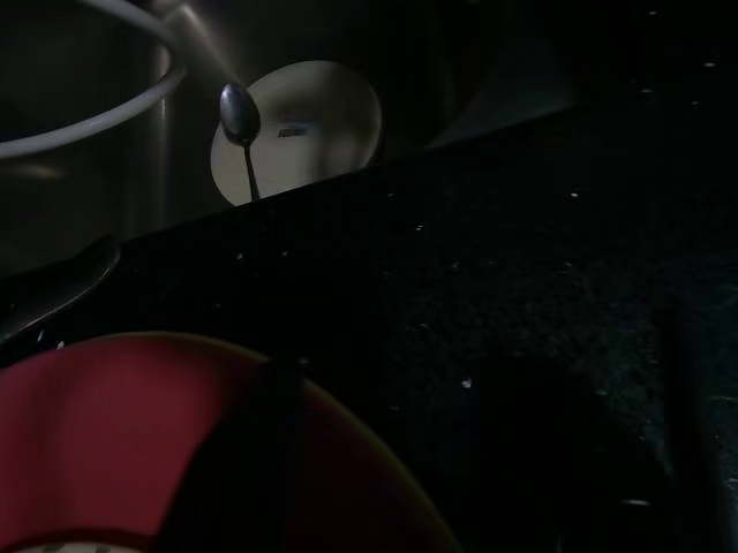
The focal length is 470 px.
Which is further off, the surface at x=157, y=320 or the surface at x=678, y=120?
A) the surface at x=157, y=320
B) the surface at x=678, y=120
A
Which is further off, the surface at x=605, y=207 or the surface at x=648, y=17?
A) the surface at x=605, y=207
B) the surface at x=648, y=17
B
Which is further off, the surface at x=565, y=153 or the surface at x=708, y=410?
A) the surface at x=565, y=153
B) the surface at x=708, y=410
A
